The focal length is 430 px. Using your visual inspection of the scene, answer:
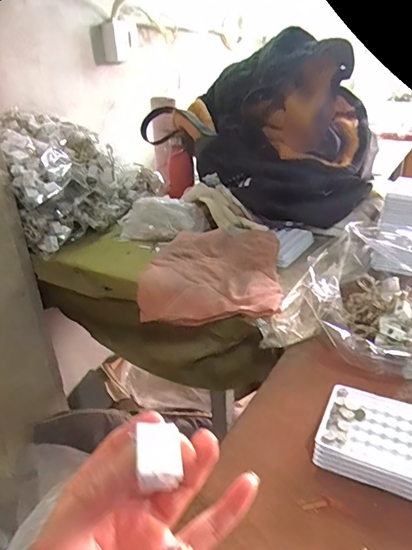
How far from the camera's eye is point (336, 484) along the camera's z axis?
1.261ft

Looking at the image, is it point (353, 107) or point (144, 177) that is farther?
point (144, 177)

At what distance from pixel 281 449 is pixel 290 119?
2.048 ft

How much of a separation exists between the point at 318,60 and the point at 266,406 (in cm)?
63.8

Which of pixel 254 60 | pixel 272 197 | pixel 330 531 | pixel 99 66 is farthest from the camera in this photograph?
pixel 99 66

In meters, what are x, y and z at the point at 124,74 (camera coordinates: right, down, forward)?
(-0.215, -0.532, 1.148)

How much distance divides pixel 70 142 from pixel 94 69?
14.40 inches

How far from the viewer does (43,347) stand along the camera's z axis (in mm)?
814

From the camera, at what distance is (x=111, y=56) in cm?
108.9

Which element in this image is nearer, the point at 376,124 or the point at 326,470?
the point at 326,470

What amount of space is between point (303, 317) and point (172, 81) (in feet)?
3.17

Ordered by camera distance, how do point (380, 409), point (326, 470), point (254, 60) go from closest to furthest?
1. point (326, 470)
2. point (380, 409)
3. point (254, 60)

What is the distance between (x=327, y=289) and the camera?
48.8 centimetres

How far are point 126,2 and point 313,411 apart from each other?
1.11 metres

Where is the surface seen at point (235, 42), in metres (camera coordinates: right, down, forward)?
(0.112, -0.874, 1.629)

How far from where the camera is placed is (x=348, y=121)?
786 mm

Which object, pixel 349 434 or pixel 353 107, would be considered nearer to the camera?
pixel 349 434

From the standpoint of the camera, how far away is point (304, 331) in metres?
0.59

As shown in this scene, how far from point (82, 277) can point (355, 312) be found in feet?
1.38

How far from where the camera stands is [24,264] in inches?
28.37

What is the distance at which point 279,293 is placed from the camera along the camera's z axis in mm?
583

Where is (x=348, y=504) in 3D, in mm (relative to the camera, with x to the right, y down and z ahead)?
(121, 195, 367)

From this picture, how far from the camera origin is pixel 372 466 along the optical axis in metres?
0.38
